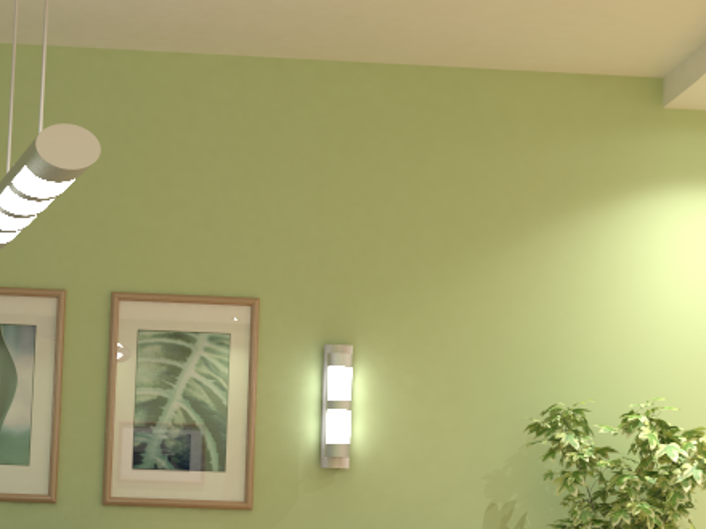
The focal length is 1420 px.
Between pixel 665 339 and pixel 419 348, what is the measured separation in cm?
119

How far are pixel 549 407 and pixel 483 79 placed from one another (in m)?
1.66

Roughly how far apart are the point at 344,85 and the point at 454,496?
203cm

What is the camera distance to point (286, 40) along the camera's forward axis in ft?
21.9

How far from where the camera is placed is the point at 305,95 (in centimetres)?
691

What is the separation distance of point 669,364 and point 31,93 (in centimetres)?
331

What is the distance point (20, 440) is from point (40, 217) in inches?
41.5

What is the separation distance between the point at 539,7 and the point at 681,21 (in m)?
0.65

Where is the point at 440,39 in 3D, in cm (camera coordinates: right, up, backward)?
(39, 102, -662)

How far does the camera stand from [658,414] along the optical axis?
691 cm

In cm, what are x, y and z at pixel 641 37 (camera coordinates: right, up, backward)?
(128, 101, -657)

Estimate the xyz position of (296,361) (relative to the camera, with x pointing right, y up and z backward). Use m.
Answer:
(-0.27, -0.46, -6.70)

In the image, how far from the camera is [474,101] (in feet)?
23.0

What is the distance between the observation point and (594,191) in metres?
7.03

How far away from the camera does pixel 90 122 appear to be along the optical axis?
22.1 ft

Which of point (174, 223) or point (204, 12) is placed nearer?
point (204, 12)

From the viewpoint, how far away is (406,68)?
23.0 feet

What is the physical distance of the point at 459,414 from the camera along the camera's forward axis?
6768mm

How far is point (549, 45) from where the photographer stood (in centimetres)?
670

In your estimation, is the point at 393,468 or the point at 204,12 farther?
the point at 393,468

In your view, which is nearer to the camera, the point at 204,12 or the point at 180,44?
the point at 204,12
